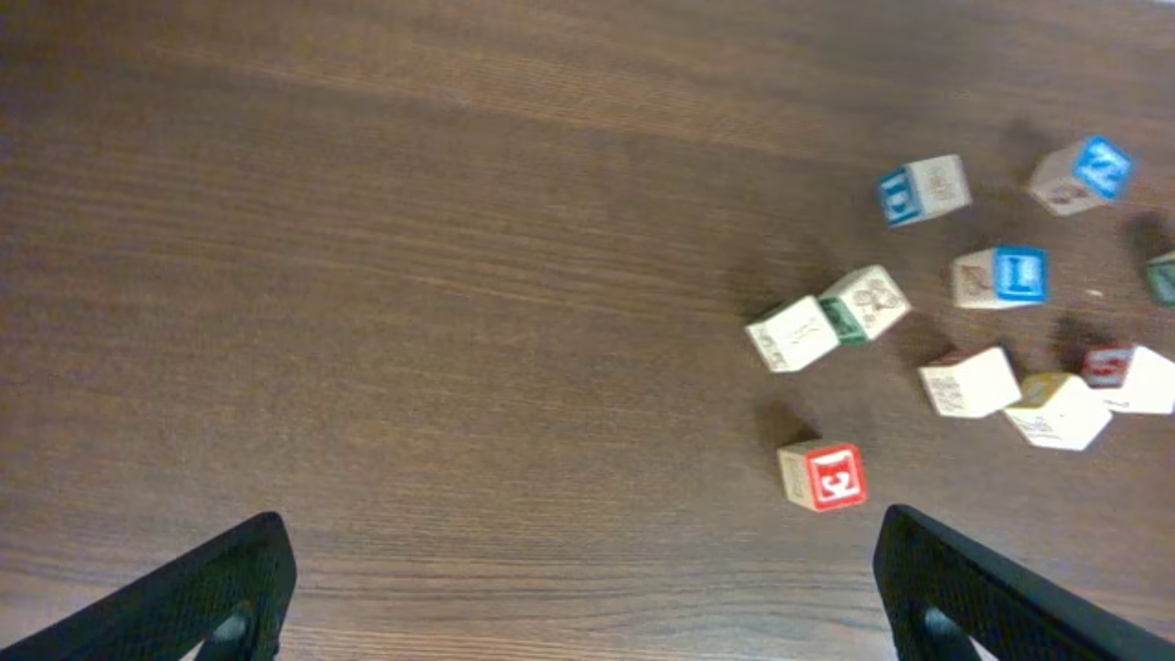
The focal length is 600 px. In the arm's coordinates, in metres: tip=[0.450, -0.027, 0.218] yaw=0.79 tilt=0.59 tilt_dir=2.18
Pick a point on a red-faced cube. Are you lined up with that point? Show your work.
Red-faced cube: pixel (821, 465)
Going straight down, the gripper lands at: (535, 446)
Gap right in the picture ≈ 0.145 m
Gap up in the picture ≈ -0.008 m
Picture right, in the arm's axes = (cos(yaw), sin(yaw)) = (cos(0.79), sin(0.79)) = (0.704, 0.710)
Picture up, in the arm's axes = (-sin(yaw), cos(yaw)) = (-0.710, 0.704)
Move = gap right × picture right + gap up × picture up = 0.145 × (0.704, 0.710) + (-0.008) × (-0.710, 0.704) = (0.108, 0.097) m
Target = tip + move = (0.450, -0.027) + (0.108, 0.097) = (0.558, 0.070) m
Length of the move = √(0.108² + 0.097²) = 0.145 m
Lined up (within 0.02 m)? 0.145 ≥ 0.02, so no
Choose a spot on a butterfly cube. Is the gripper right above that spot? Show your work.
Butterfly cube: pixel (1084, 173)
Going straight down, the gripper lands at: (535, 446)
Gap right in the picture ≈ 0.310 m
Gap up in the picture ≈ 0.157 m
Picture right, in the arm's axes = (cos(yaw), sin(yaw)) = (cos(0.79), sin(0.79)) = (0.704, 0.710)
Picture up, in the arm's axes = (-sin(yaw), cos(yaw)) = (-0.710, 0.704)
Move = gap right × picture right + gap up × picture up = 0.310 × (0.704, 0.710) + 0.157 × (-0.710, 0.704) = (0.107, 0.331) m
Target = tip + move = (0.450, -0.027) + (0.107, 0.331) = (0.557, 0.304) m
Length of the move = √(0.107² + 0.331²) = 0.348 m
Lined up (within 0.02 m)? 0.348 ≥ 0.02, so no
